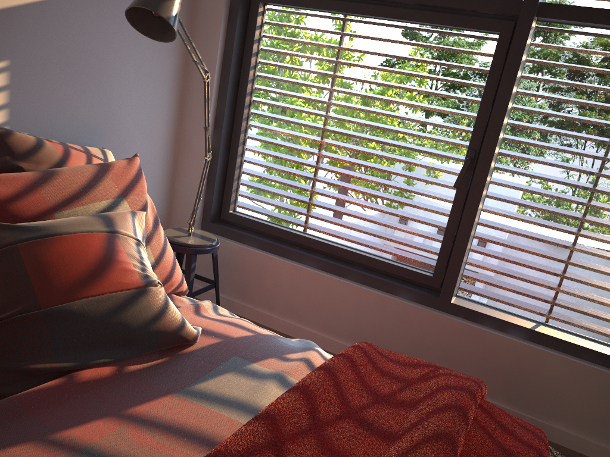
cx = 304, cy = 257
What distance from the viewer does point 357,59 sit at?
271cm

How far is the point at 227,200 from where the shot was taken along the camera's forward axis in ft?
10.4

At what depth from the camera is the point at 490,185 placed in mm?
2537

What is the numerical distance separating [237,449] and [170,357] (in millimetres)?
587

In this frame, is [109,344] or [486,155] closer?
[109,344]

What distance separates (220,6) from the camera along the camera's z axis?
2805mm

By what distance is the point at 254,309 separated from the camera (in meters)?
3.07

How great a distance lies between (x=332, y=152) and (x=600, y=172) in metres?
1.29

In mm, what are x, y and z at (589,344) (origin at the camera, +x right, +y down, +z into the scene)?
(1298, 399, 2407)

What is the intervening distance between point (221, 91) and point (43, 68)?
993 mm

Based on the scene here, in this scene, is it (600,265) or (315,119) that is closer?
(600,265)

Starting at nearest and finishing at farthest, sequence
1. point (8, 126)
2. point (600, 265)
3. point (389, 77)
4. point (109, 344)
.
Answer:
point (109, 344) < point (8, 126) < point (600, 265) < point (389, 77)

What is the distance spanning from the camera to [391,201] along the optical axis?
277 centimetres

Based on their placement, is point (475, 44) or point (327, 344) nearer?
point (475, 44)

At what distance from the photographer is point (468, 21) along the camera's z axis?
2.40 metres

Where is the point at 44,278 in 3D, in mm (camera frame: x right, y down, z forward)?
(-690, 55, 1396)

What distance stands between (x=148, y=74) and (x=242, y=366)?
6.01 ft

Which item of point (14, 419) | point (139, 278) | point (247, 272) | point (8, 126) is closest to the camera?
point (14, 419)

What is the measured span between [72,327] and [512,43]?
6.77 ft

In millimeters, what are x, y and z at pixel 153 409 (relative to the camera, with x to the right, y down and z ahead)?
(-368, 371, 1286)

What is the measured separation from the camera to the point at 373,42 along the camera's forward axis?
2.65 metres

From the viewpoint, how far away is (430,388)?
1512 mm

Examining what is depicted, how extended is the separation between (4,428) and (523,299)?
2.24 m
